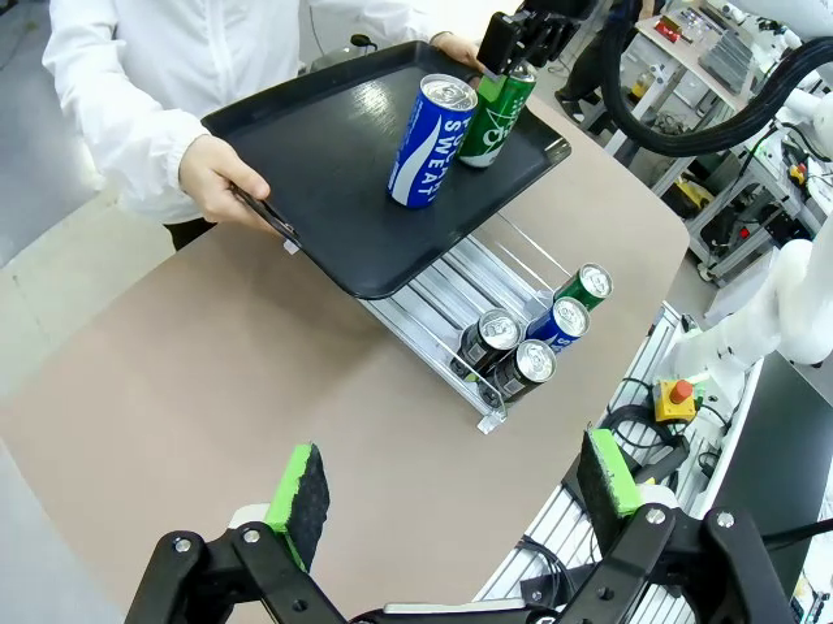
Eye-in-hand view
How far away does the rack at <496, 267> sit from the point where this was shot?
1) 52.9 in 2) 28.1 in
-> 2
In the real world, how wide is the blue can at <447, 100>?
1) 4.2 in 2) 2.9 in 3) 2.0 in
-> 3
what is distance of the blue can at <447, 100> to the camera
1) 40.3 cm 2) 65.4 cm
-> 1
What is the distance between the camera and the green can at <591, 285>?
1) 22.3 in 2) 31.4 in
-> 1
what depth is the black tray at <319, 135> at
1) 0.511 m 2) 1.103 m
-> 1
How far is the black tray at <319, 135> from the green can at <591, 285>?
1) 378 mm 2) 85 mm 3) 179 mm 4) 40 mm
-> 1
